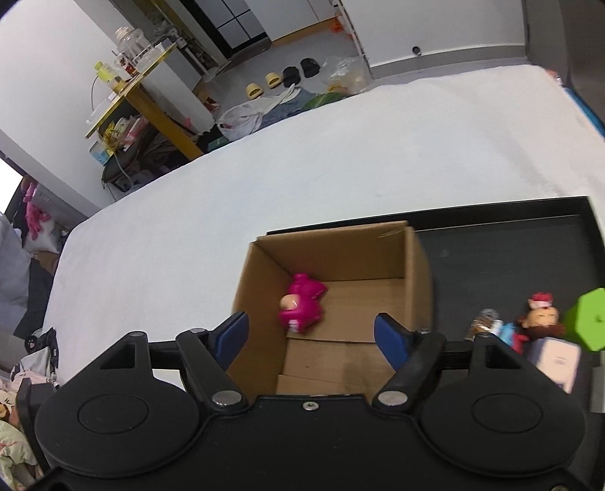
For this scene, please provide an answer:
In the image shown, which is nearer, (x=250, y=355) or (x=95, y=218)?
(x=250, y=355)

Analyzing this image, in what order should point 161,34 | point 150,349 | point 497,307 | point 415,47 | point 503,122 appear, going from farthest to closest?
point 161,34 → point 415,47 → point 503,122 → point 497,307 → point 150,349

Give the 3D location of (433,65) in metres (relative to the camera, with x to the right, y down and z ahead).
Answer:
(0.646, -0.978, 1.132)

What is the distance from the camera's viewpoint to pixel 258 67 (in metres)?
2.00

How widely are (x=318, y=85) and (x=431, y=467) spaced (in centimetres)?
169.7

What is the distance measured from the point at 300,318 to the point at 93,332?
63.9 cm

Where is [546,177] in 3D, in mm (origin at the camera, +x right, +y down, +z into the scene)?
(302, -95, 256)

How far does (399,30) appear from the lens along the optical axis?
1000 millimetres

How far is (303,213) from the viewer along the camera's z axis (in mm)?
407

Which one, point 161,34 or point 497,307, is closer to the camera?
point 497,307

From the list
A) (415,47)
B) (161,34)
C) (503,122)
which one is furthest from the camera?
(161,34)

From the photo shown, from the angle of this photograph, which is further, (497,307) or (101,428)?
(497,307)

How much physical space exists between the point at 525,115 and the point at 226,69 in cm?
292.7

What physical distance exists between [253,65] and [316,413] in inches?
106.15

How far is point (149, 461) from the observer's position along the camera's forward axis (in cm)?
3.5

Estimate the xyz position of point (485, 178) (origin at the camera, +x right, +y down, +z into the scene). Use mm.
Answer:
(226, -94, 303)

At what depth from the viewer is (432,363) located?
0.242 ft

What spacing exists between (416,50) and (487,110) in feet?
3.64

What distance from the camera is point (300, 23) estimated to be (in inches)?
73.14

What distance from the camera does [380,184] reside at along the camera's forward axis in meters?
0.37

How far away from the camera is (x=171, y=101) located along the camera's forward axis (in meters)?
1.41

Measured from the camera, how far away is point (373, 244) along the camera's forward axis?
24.4 cm

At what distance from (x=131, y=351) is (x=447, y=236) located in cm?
31.0
